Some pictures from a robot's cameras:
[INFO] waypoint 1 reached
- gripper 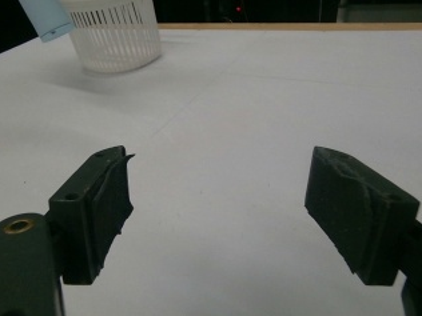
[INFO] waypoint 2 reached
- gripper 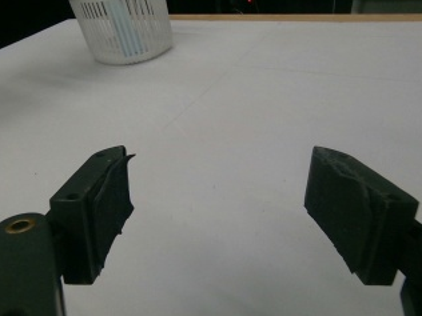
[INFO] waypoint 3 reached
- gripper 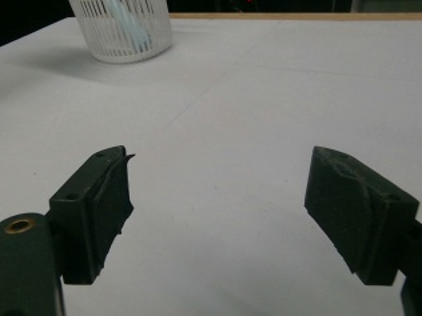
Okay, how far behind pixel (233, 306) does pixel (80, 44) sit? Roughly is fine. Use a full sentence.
From the camera, pixel (80, 44) is more distant than pixel (233, 306) by 33 cm.
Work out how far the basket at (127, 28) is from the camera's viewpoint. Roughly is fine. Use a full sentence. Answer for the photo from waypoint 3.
The basket at (127, 28) sits 35 cm from the camera.
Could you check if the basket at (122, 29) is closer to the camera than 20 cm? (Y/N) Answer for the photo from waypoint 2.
N
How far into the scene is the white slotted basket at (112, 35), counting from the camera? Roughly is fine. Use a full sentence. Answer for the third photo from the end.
The distance from the camera to the white slotted basket at (112, 35) is 35 cm.
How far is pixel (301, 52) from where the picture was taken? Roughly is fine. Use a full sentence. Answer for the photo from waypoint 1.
From where the picture was taken, pixel (301, 52) is about 35 cm away.
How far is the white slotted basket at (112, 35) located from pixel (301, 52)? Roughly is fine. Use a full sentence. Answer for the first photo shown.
The real-world distance between the white slotted basket at (112, 35) and pixel (301, 52) is approximately 23 cm.
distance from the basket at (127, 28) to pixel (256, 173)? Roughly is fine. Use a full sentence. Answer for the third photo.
The Euclidean distance from the basket at (127, 28) to pixel (256, 173) measures 26 cm.
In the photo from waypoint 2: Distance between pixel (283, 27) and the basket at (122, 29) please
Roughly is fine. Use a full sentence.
Pixel (283, 27) and the basket at (122, 29) are 22 cm apart.
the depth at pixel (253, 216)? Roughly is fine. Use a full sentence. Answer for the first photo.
Pixel (253, 216) appears at a camera distance of 18 cm.
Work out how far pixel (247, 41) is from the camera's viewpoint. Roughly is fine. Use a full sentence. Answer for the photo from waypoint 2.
Pixel (247, 41) lies at roughly 38 cm from the camera.
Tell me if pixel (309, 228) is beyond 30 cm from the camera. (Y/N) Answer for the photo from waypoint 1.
N
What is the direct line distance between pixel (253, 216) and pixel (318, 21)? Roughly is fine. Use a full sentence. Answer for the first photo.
The direct distance between pixel (253, 216) and pixel (318, 21) works out to 163 cm.
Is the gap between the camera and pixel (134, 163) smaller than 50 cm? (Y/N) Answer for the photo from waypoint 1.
Y
